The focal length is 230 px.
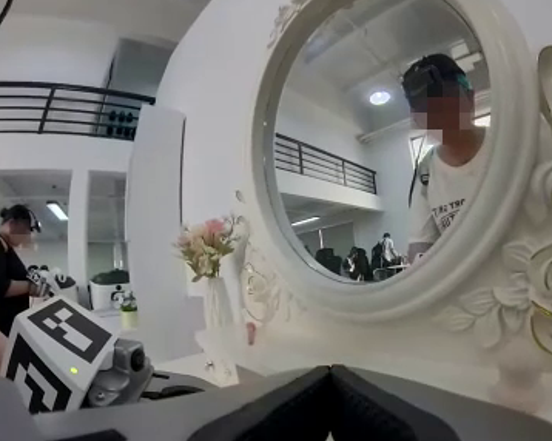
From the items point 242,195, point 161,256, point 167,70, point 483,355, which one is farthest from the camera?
point 167,70

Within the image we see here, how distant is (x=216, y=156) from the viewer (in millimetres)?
814

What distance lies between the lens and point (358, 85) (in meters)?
0.368

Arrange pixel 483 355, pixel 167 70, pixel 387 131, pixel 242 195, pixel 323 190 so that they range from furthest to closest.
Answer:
pixel 167 70 > pixel 242 195 > pixel 323 190 > pixel 387 131 > pixel 483 355

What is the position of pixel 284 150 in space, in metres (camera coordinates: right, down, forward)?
(0.016, -0.153, 0.510)

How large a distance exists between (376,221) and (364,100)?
0.207 m

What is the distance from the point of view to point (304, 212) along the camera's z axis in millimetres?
444

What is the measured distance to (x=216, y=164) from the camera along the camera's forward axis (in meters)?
0.805

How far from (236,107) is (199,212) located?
43.8cm

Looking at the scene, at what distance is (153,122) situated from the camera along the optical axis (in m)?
1.267

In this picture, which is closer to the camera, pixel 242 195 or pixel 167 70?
pixel 242 195

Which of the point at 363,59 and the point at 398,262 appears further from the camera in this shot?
the point at 363,59

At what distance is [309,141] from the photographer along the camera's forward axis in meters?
0.455

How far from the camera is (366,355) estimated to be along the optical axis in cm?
26.6

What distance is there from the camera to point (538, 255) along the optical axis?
12.3cm

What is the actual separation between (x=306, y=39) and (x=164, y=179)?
3.348ft

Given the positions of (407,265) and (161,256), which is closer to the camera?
(407,265)

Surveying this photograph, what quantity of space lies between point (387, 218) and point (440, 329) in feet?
0.541

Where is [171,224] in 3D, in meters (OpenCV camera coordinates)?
(-0.549, 0.012, 1.231)

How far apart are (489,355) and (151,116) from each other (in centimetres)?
162.4

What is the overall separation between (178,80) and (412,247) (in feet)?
7.392

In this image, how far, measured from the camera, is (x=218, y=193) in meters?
0.767

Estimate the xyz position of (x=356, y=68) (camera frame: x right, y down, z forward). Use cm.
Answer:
(13.1, -27.9, 37.2)
